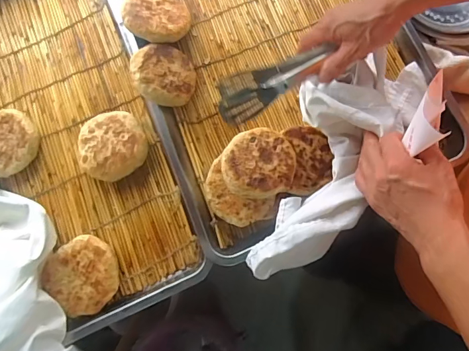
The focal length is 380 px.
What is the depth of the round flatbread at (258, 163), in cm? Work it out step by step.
Endpoints: (220, 163), (296, 163)
Actual size: about 9.9 cm
Size in the image = 296 - 220 = 76 px
Depth = focal length * actual size / size in the image = 380 * 9.9 / 76 = 49.5 cm
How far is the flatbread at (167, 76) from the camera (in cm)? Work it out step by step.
Endpoints: (131, 75), (196, 75)
Actual size: about 9.4 cm
Size in the image = 196 - 131 = 65 px
Depth = focal length * actual size / size in the image = 380 * 9.4 / 65 = 55.0 cm
